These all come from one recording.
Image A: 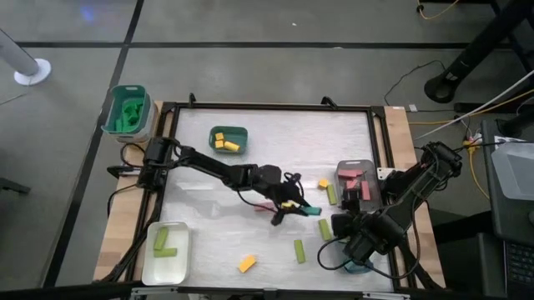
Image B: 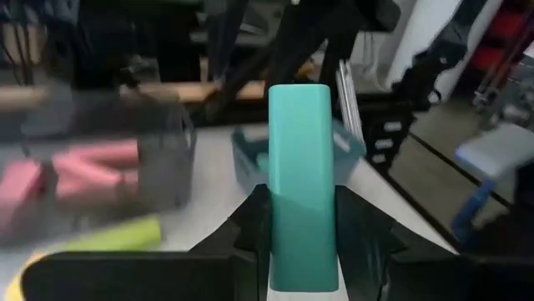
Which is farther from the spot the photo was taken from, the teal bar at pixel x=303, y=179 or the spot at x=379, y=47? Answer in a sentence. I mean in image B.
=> From the camera's viewpoint, the farther of the teal bar at pixel x=303, y=179 and the spot at x=379, y=47 is the spot at x=379, y=47.
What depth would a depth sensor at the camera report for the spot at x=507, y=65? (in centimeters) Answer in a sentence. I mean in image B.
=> The spot at x=507, y=65 is at a depth of 248 centimetres.
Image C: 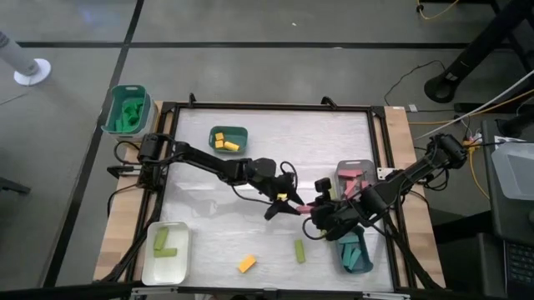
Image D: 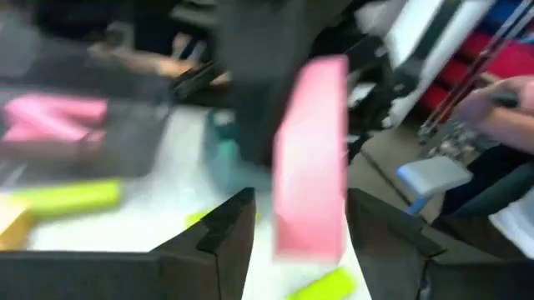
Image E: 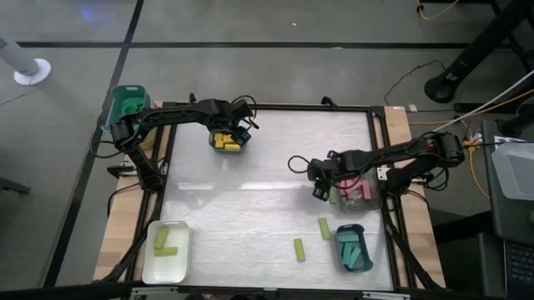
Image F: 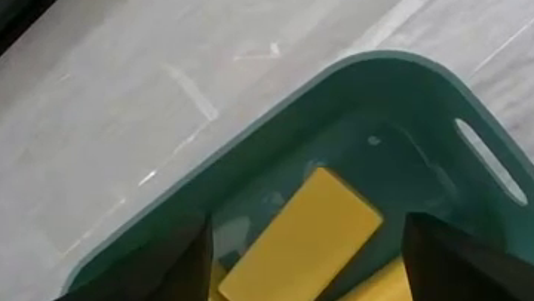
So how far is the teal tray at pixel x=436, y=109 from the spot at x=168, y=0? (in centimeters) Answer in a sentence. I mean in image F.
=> Measured in 3D, the distance from the teal tray at pixel x=436, y=109 to the spot at x=168, y=0 is 13 centimetres.
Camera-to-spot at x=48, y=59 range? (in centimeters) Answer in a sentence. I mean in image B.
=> Relative to the camera, the spot at x=48, y=59 sits at a depth of 31 centimetres.
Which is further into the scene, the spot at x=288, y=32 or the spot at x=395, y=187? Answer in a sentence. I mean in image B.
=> Depth comparison of the spot at x=288, y=32 and the spot at x=395, y=187: the farther is the spot at x=395, y=187.
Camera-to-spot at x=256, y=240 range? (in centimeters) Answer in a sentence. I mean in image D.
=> The scene depth at the spot at x=256, y=240 is 29 centimetres.
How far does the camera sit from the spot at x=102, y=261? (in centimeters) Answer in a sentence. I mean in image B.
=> From the lens, the spot at x=102, y=261 is about 4 centimetres away.
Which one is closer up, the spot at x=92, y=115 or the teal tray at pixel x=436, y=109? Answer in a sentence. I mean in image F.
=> The nearer to the camera, of the spot at x=92, y=115 and the teal tray at pixel x=436, y=109, is the teal tray at pixel x=436, y=109.
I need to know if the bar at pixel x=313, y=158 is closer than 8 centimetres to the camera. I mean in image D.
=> no
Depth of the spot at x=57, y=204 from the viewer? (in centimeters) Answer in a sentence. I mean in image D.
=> In camera coordinates, the spot at x=57, y=204 has a depth of 22 centimetres.
